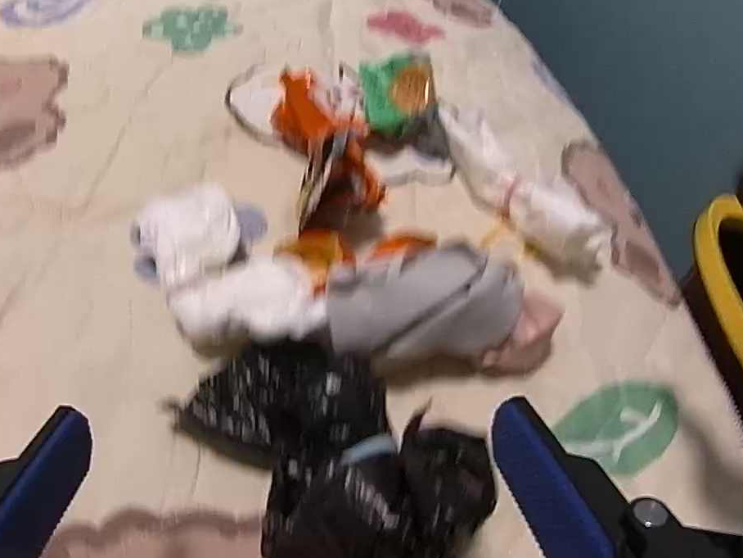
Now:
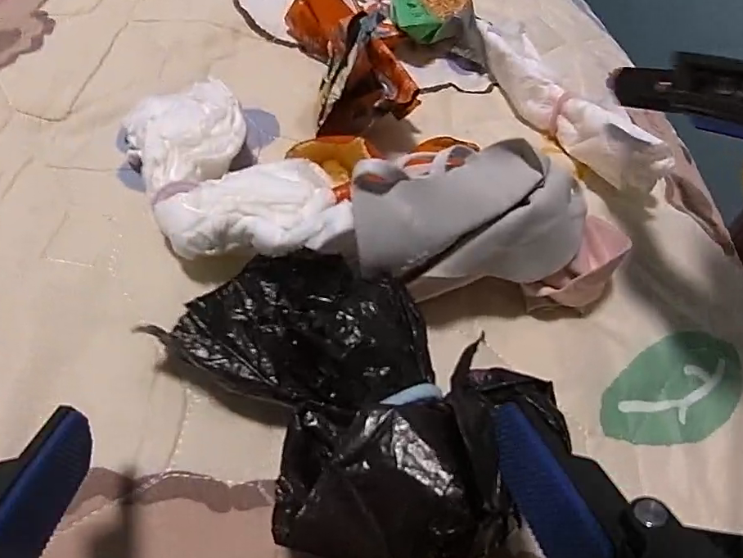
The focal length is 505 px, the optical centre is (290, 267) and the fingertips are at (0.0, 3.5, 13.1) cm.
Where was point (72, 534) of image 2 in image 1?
out of view
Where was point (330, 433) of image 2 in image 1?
[305, 477]
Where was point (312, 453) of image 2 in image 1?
[291, 494]
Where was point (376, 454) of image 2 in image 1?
[338, 494]
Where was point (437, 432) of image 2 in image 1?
[391, 478]
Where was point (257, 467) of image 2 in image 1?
[256, 505]
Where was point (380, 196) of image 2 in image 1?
[348, 298]
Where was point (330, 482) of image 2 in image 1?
[301, 516]
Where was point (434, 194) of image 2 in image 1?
[391, 292]
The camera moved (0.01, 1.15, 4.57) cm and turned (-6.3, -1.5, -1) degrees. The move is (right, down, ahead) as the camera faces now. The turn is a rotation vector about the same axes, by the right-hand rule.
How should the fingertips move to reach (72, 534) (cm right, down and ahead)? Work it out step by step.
Match in image 1: out of view, so can't triangulate
Depth ~ 12.0 cm
Right of the camera ~ -6.2 cm
Down from the camera ~ 7.6 cm
From the fingertips = (right, down, depth) - fingertips = (-6.2, 7.6, 12.0) - (0.0, 3.5, 13.1) = (-6.2, 4.1, -1.1) cm
Between the fingers? no
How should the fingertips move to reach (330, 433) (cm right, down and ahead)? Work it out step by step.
Match in image 1: (305, 477)
Lens distortion: too large to triangulate
Depth ~ 12.2 cm
Right of the camera ~ 1.0 cm
Down from the camera ~ 4.2 cm
From the fingertips = (right, down, depth) - fingertips = (1.0, 4.2, 12.2) - (0.0, 3.5, 13.1) = (1.0, 0.7, -0.9) cm
Between the fingers? yes
